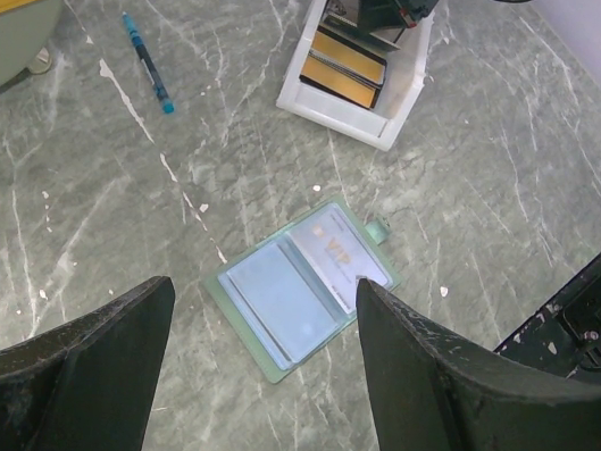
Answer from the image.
The estimated depth of the point at (533, 389) from the camera is 3in.
When the point at (489, 144) and the point at (409, 335) are compared by camera distance, the farther is the point at (489, 144).
The distance between the camera and the point at (184, 140) comes out to 16in.
